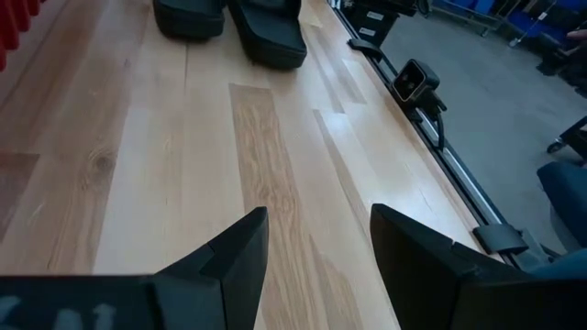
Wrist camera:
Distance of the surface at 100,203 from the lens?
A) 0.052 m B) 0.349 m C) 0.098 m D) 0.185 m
D) 0.185 m

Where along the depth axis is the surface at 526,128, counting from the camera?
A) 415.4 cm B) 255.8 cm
B) 255.8 cm

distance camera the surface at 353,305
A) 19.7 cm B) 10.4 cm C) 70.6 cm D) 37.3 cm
A) 19.7 cm

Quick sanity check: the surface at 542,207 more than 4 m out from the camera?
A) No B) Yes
A) No

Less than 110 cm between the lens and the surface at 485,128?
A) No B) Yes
A) No

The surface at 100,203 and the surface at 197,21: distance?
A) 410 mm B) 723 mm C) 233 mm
C) 233 mm

